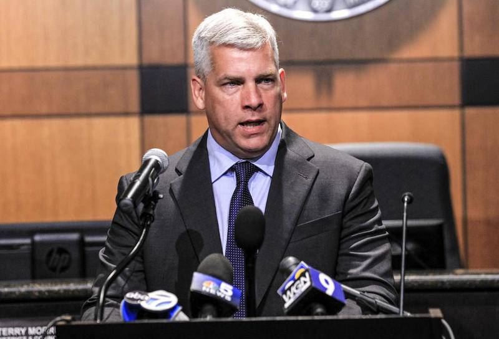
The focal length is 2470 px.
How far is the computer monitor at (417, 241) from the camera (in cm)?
463.5
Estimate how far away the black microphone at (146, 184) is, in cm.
394.7
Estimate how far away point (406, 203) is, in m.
4.129
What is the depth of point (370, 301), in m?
3.878
